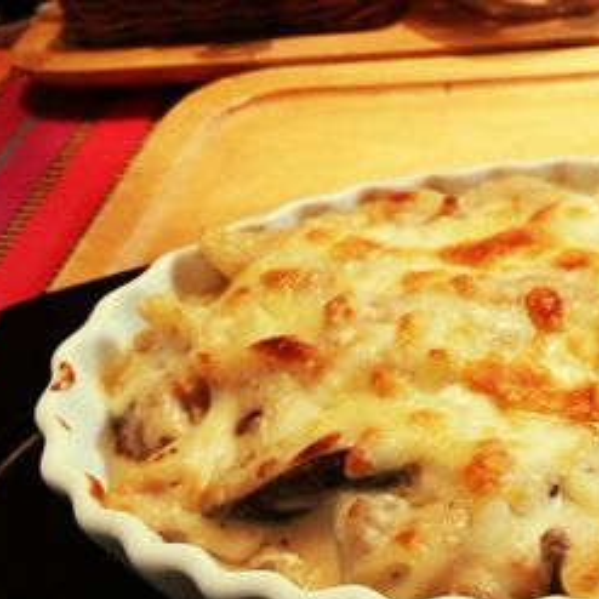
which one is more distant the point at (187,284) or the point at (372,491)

point at (187,284)

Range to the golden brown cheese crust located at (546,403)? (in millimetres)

333

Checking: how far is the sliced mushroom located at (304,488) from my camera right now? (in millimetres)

331

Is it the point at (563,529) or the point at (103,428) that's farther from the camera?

point at (103,428)

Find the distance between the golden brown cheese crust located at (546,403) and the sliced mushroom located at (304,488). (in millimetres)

45

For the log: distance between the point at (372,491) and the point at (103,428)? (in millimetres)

75

